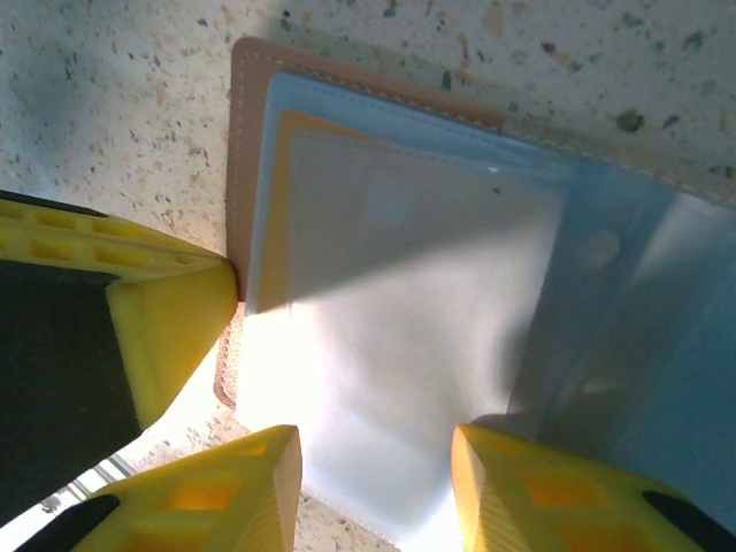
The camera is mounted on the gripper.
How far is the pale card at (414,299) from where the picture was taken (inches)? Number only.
3.5
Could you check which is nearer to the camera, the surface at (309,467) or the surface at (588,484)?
surface at (588,484)
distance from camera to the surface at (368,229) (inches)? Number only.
3.5
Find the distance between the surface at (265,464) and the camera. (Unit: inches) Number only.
2.9
